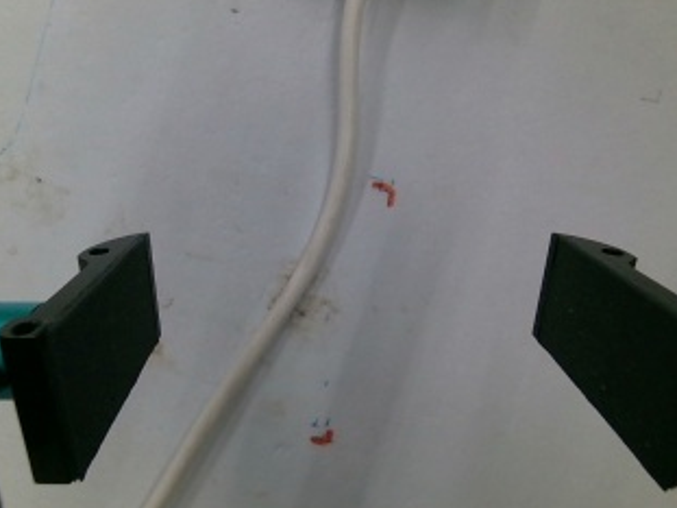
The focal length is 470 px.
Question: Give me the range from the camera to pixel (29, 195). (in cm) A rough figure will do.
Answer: Roughly 18 centimeters from the viewpoint.

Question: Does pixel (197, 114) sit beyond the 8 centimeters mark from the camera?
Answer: yes

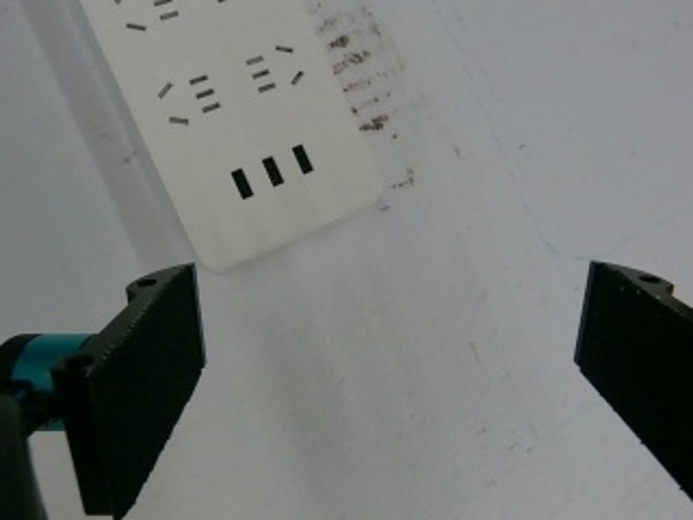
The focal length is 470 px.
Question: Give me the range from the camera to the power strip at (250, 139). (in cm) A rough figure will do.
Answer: Roughly 20 centimeters from the viewpoint.

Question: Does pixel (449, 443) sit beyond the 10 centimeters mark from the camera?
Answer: yes

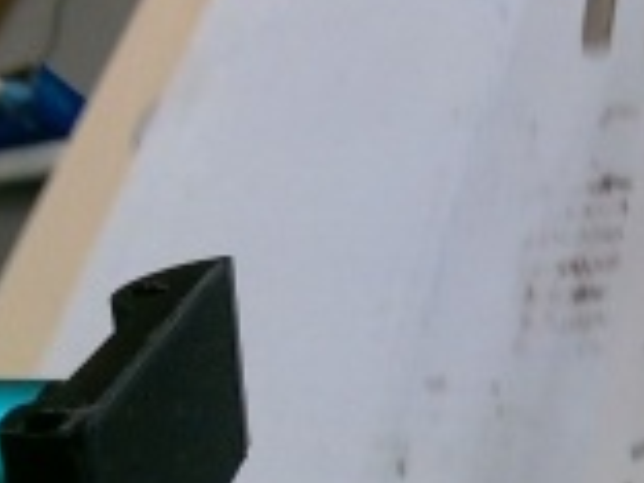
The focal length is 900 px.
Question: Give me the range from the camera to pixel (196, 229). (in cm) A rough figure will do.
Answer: Roughly 43 centimeters from the viewpoint.

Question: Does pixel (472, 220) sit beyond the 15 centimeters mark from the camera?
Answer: yes

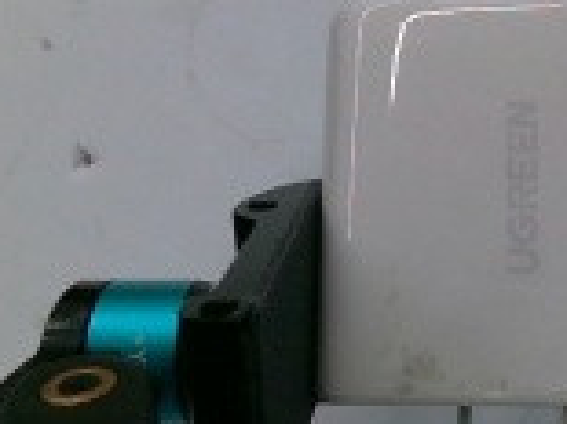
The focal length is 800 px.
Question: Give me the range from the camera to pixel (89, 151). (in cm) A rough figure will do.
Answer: Roughly 19 centimeters from the viewpoint.

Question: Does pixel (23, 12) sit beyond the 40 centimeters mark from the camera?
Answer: no

